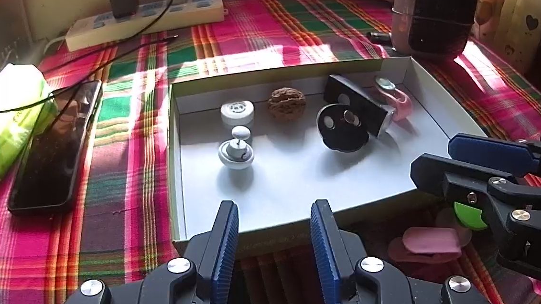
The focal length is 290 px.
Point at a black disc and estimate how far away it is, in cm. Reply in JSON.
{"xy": [341, 129], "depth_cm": 22.6}
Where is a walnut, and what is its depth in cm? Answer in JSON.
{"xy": [286, 103], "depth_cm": 23.9}
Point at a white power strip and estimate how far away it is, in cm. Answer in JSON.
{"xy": [200, 8], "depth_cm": 39.6}
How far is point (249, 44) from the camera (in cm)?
35.7
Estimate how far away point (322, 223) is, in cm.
10.1
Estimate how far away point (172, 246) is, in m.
0.17
